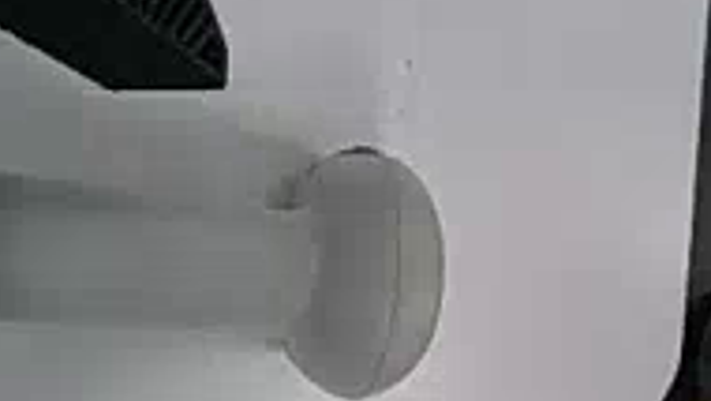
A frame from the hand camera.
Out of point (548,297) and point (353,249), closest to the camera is point (353,249).
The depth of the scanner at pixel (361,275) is 0.204 m.
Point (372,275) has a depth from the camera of 0.202 m.
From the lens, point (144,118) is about 0.240 m away.
